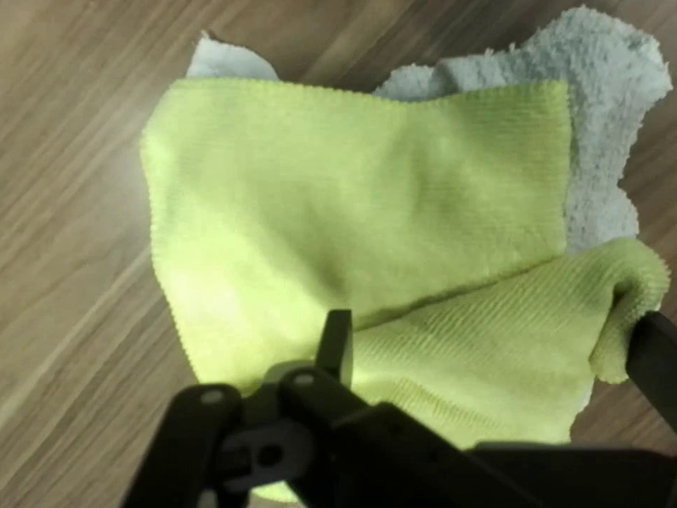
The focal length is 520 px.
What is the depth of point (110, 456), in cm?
25.8
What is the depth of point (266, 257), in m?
0.179
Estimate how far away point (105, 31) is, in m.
0.210
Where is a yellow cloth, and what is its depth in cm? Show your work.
Location: (356, 202)
Opposite edges: (153, 261), (663, 265)
Span in the image = sqrt((663 - 153)^2 + (265 - 261)^2) = 510 px
True span ≈ 16.9 cm
Depth = focal length * true span / span in the image = 520 * 16.9 / 510 = 17.2 cm
